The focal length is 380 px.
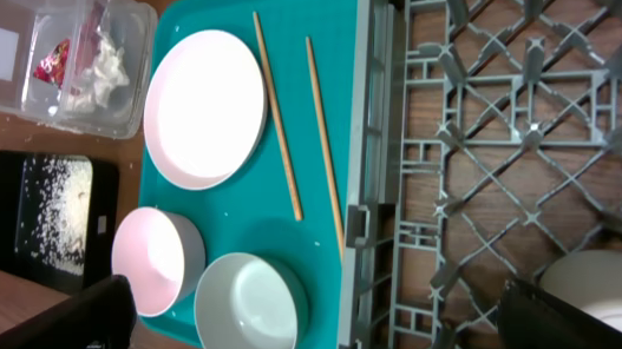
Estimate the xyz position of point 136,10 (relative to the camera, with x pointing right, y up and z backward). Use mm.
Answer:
(-228, 215, -489)

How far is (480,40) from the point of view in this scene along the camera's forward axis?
31.3 cm

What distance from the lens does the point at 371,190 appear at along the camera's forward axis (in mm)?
281

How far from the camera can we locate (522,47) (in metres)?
0.298

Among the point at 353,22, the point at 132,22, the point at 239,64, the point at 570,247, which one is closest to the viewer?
the point at 570,247

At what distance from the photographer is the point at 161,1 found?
0.512 m

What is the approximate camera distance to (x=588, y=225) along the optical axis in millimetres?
274

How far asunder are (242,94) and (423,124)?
203mm

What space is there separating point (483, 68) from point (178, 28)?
375 mm

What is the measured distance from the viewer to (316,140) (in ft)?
1.271

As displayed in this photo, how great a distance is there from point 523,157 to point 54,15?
28.29 inches

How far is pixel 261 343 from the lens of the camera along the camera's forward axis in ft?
1.309

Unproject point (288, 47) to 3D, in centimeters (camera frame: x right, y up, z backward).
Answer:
(-2.4, 13.7, -40.8)

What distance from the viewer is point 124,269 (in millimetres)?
457

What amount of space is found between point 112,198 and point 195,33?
0.254 metres

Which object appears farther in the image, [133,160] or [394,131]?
[133,160]

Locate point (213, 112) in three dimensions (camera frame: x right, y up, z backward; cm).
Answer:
(-11.5, 7.3, -44.8)

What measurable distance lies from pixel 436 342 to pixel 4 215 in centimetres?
69.1

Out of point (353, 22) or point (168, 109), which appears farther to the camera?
point (168, 109)

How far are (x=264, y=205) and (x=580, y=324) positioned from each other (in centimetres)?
35.7

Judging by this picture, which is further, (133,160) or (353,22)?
(133,160)

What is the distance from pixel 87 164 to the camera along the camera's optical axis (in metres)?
0.562

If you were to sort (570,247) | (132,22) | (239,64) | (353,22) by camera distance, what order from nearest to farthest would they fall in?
(570,247), (353,22), (239,64), (132,22)
